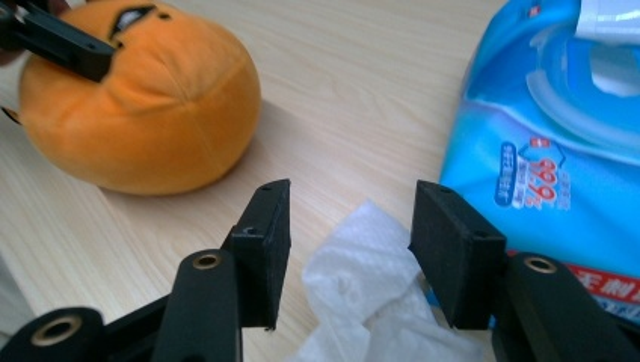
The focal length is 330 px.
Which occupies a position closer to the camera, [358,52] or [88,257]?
[88,257]

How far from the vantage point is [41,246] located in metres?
0.190

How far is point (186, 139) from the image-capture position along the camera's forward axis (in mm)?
167

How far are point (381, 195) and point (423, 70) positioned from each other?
14.8 centimetres

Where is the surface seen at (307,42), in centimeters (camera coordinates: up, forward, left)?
(14.0, 33.3, 1.3)

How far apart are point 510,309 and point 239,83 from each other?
15.7cm

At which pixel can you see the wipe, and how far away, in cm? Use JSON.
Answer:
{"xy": [363, 290], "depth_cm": 13.5}

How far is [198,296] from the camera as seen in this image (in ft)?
0.178

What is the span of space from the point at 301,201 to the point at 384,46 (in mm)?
201

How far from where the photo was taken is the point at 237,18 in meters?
0.381

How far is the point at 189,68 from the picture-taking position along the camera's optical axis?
158 millimetres

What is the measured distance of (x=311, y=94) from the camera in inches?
10.79

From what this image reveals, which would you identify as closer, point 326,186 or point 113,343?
point 113,343

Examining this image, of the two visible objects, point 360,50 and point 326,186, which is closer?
point 326,186

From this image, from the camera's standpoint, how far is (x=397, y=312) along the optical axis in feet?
0.424

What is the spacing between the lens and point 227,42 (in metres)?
0.175

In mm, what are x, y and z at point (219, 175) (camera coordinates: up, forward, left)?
(3, 202, 62)

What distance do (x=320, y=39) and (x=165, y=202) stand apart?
0.747ft
